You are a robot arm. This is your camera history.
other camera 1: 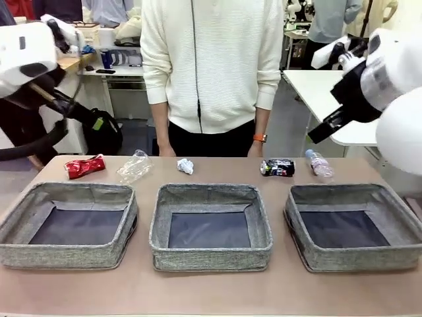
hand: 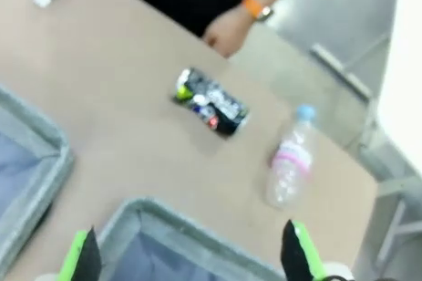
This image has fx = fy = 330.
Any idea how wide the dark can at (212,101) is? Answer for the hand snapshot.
5.5 centimeters.
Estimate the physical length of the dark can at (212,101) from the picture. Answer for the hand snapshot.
11.0 centimeters.
